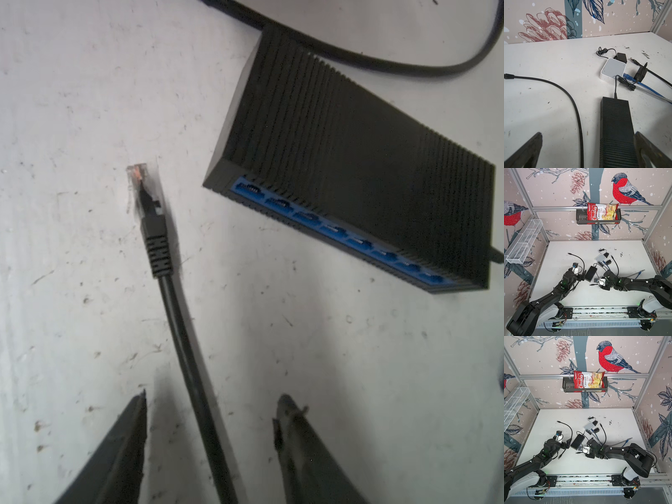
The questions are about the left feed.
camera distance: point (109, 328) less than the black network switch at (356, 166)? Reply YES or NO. YES
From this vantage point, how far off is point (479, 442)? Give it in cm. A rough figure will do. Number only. 17
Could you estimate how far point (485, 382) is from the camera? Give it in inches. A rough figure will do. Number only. 7
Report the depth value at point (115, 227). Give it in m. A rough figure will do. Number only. 0.11
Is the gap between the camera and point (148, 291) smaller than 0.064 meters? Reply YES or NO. NO
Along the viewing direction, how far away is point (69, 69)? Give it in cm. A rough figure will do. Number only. 11
